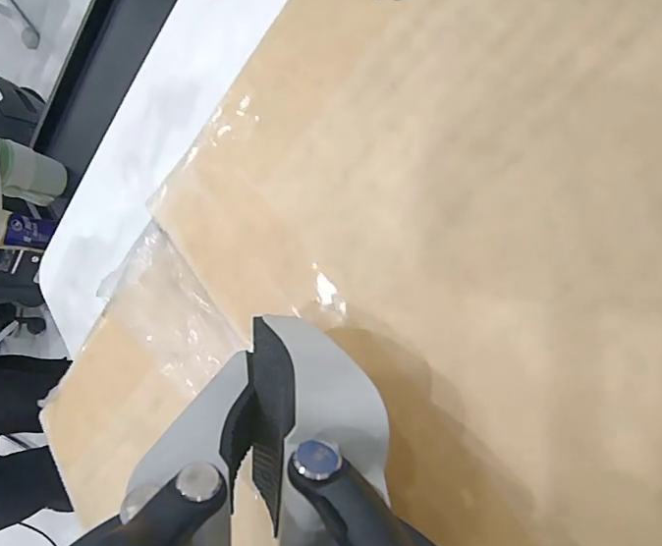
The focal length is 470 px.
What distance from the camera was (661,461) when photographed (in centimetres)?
8.8

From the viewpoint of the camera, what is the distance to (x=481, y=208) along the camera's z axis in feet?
0.363

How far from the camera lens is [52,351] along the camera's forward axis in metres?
1.375

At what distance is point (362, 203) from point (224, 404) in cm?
6.1

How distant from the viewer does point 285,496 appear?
0.249ft

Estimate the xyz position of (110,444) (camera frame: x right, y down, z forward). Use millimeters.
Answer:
(-87, 68, 173)

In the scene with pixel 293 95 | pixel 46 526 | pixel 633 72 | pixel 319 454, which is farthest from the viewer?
pixel 46 526

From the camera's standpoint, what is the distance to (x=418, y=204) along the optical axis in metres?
0.118

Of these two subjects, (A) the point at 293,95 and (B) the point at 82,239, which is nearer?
(A) the point at 293,95

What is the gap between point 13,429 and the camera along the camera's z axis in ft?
2.448

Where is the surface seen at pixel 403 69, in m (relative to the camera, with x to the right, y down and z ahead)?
(0.017, -0.049, 0.123)

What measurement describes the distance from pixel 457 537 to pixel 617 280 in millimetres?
65

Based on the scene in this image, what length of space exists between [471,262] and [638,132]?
39 millimetres

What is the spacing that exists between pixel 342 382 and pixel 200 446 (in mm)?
30

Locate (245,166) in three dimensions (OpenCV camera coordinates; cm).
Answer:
(-2.7, -3.1, 14.7)

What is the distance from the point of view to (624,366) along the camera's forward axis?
93mm

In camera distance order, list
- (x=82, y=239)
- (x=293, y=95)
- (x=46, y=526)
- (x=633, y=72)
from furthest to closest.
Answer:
(x=46, y=526) → (x=82, y=239) → (x=293, y=95) → (x=633, y=72)

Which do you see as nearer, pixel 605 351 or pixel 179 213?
pixel 605 351

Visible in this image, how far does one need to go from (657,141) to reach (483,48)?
0.135 feet

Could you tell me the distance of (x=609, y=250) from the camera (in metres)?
0.097

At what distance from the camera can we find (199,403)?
0.099 meters

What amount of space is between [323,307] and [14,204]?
768 mm

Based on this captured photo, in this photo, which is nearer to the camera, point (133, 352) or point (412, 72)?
point (412, 72)
